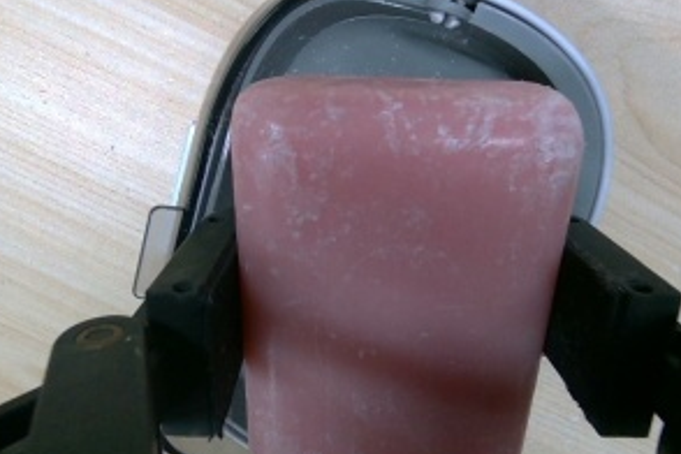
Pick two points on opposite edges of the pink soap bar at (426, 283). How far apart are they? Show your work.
Real span ≈ 4.9 cm
Edges: (244, 283), (552, 283)
Span in the image = 552 - 244 = 308 px
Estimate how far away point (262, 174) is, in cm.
7.3
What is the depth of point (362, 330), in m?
0.079
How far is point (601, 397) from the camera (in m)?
0.075
